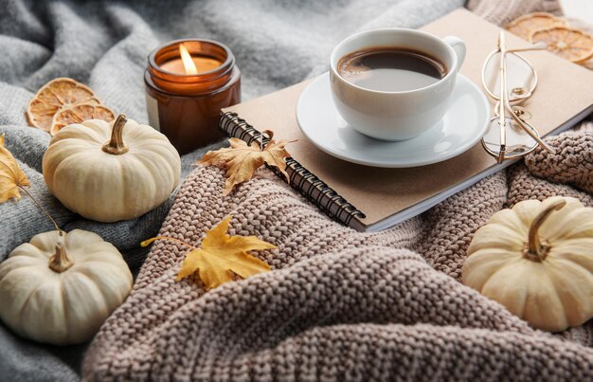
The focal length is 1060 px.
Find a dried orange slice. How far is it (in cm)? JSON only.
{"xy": [56, 100], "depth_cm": 91.6}
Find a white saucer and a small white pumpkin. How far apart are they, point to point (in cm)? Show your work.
White saucer: at (393, 153), depth ≈ 79.9 cm
Small white pumpkin: at (111, 169), depth ≈ 75.0 cm
Offset in the image plane ≈ 20.5 cm
Depth offset = 79.9 - 75.0 = 4.9 cm
Distance = √(offset in the image plane² + depth offset²) = √(20.5² + 4.9²) = 21.1 cm
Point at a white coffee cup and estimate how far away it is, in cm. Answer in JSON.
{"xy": [396, 102], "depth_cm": 77.2}
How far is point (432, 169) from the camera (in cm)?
80.9
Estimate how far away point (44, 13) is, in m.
1.031
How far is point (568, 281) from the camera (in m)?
0.694
